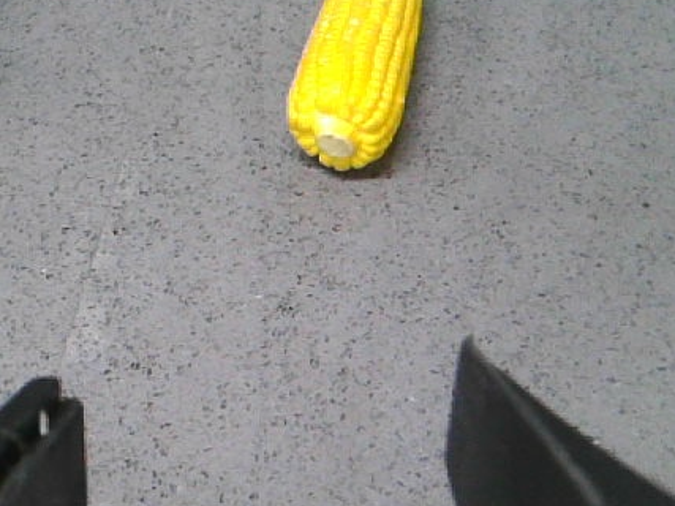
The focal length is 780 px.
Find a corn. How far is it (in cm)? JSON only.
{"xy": [351, 81], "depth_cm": 33.8}
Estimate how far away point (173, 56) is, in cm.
41.7
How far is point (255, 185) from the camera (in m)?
0.36
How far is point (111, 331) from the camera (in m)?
0.31
